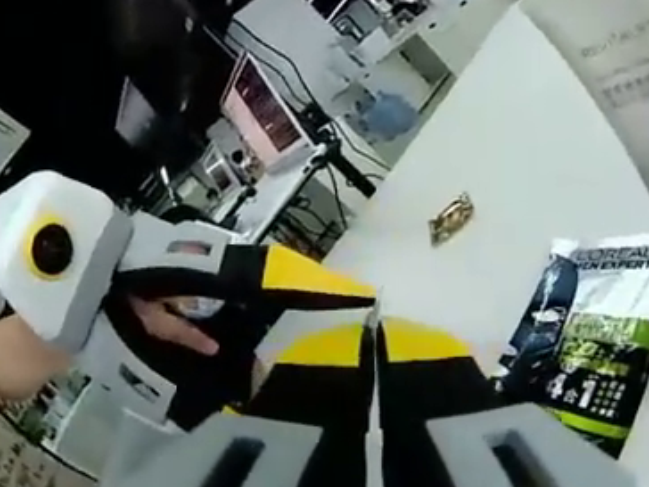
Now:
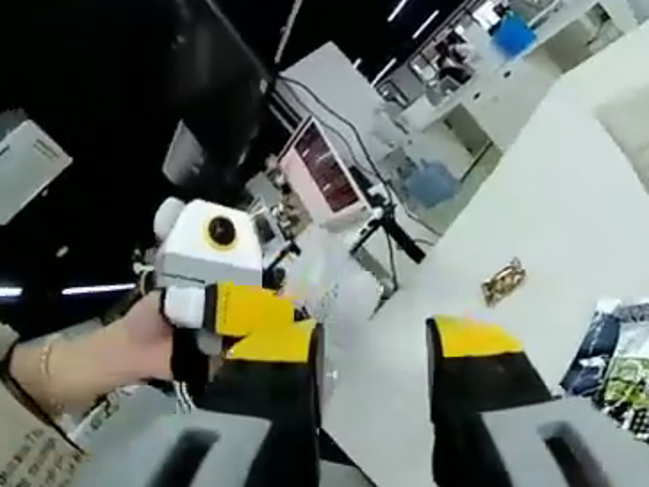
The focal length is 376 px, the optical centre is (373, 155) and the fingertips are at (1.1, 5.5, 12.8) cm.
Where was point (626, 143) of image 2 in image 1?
[572, 46]
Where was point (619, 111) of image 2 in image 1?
[561, 0]
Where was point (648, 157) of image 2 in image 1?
[601, 65]
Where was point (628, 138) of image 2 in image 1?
[574, 38]
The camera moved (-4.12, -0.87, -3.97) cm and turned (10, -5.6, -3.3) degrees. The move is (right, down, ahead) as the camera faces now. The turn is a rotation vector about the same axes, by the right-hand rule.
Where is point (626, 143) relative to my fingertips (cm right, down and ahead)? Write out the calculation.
Match in image 1: (572, 46)
Lens distortion: too large to triangulate
Depth ≈ 15.4 cm
Right of the camera ≈ 12.4 cm
Down from the camera ≈ -0.6 cm
From the fingertips = (right, down, depth) - fingertips = (12.4, -0.6, 15.4) - (1.1, 5.5, 12.8) = (11.3, -6.1, 2.6) cm
Between the fingers? no
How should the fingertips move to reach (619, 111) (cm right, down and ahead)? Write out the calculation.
Match in image 1: (561, 0)
Lens distortion: too large to triangulate
Depth ≈ 15.0 cm
Right of the camera ≈ 11.7 cm
Down from the camera ≈ -2.1 cm
From the fingertips = (right, down, depth) - fingertips = (11.7, -2.1, 15.0) - (1.1, 5.5, 12.8) = (10.6, -7.6, 2.2) cm
Between the fingers? no
